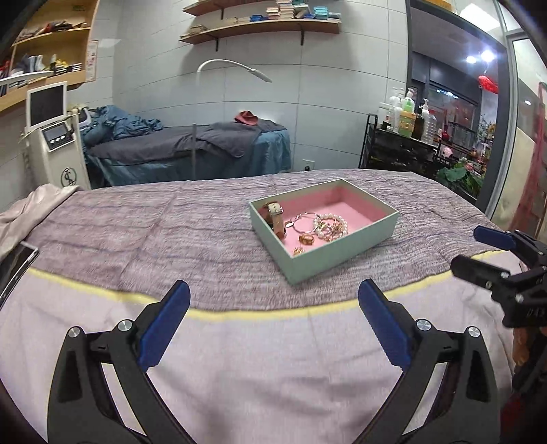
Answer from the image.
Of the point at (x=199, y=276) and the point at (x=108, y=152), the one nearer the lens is the point at (x=199, y=276).
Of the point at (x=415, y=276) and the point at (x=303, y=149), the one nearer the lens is the point at (x=415, y=276).
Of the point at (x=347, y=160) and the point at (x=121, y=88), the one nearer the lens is the point at (x=347, y=160).
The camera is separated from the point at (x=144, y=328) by 63 mm.
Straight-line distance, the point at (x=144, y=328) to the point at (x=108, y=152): 1634 mm.
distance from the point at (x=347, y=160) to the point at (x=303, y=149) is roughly 327 mm
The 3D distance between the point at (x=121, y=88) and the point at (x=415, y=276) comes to 2910 mm.
